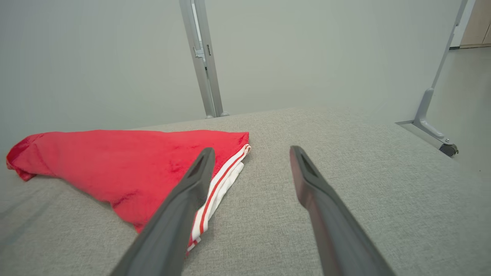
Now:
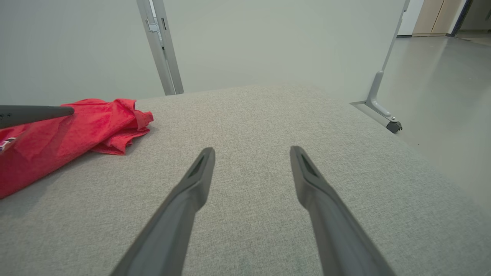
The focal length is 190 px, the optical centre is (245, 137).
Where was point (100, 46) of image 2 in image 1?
[151, 71]
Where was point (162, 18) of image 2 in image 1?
[207, 45]
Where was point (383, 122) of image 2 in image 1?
[436, 144]
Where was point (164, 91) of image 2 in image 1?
[205, 111]
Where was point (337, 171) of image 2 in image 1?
[404, 211]
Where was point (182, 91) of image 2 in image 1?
[221, 111]
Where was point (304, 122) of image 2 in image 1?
[358, 150]
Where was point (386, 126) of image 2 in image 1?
[439, 149]
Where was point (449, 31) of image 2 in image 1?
out of view
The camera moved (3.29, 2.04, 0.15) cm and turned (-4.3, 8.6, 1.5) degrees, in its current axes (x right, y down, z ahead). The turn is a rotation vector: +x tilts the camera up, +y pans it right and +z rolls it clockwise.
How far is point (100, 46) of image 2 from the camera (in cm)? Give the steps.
Match in image 1: (151, 71)
Lens distortion: small
Without the rotation = (151, 71) rotated by (4.3, -8.6, -1.5) degrees = (106, 50)
Shift in x = 106 - 100 = 6 px, too small to triangulate
Depth ≈ 61.0 cm
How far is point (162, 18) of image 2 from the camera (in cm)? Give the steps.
Match in image 1: (207, 45)
Lens distortion: small
Without the rotation = (207, 45) rotated by (4.3, -8.6, -1.5) degrees = (171, 23)
Shift in x = 171 - 162 = 9 px, too small to triangulate
Depth ≈ 61.5 cm
